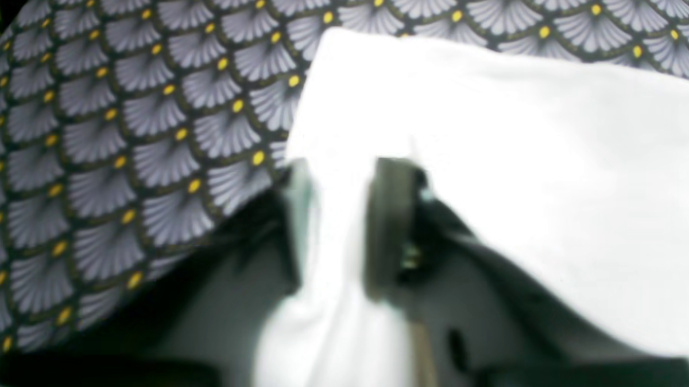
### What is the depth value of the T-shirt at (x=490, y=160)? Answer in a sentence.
The camera is 4.8 inches from the T-shirt at (x=490, y=160).

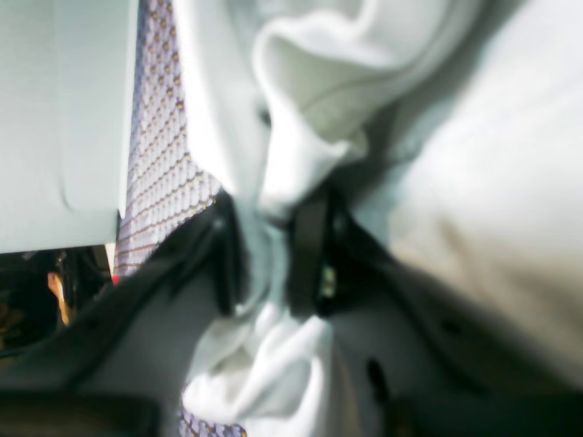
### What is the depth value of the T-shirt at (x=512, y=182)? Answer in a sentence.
The camera is 3.1 inches from the T-shirt at (x=512, y=182).

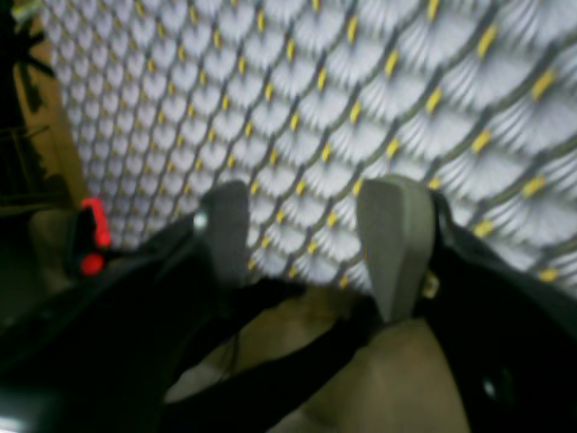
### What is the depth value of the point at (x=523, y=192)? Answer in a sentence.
The camera is 4.9 inches from the point at (x=523, y=192).

